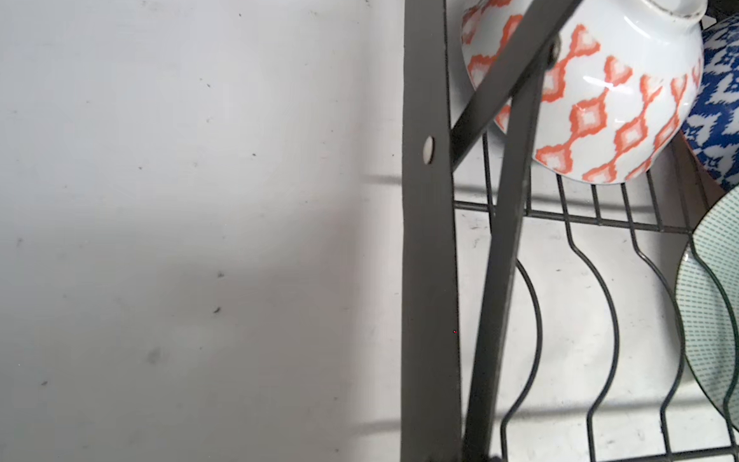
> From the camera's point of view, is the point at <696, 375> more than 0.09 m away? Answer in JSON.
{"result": true}
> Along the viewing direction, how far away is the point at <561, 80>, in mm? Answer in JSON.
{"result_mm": 146}
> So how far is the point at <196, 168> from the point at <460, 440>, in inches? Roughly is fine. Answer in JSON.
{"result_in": 5}
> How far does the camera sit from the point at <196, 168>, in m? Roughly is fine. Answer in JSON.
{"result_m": 0.17}
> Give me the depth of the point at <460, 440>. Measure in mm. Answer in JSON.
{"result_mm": 85}
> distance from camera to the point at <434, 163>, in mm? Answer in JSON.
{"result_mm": 111}
